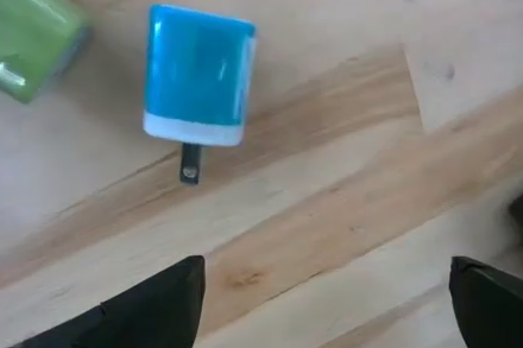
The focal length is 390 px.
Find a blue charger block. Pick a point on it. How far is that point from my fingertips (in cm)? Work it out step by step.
Where the fingertips would meet: pixel (328, 270), depth ~ 11.0 cm
Blue charger block: pixel (200, 57), depth ~ 10.0 cm
Ahead = object depth - fingertip depth = 10.0 - 11.0 = -1.0 cm
Right of the fingertips ~ -3.4 cm
Down from the fingertips ~ -5.7 cm
Straight-line distance = sqrt(ahead**2 + right**2 + down**2) = sqrt((-1.0)**2 + (-3.4)**2 + (-5.7)**2) = 6.7 cm
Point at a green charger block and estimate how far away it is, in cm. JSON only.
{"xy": [7, 29], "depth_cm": 8.7}
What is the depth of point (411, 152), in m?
0.16
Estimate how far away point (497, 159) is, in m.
0.18
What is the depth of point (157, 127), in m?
0.11
